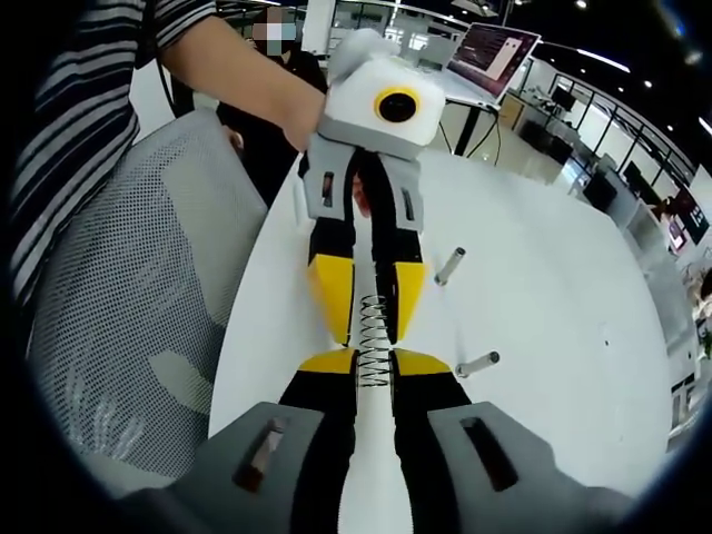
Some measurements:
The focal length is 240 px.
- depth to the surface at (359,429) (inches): 6.4
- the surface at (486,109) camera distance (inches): 17.6
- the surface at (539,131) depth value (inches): 126.1
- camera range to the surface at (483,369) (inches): 8.4
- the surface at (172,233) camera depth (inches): 6.7
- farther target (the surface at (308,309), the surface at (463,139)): surface at (463,139)
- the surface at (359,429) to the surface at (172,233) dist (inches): 9.9
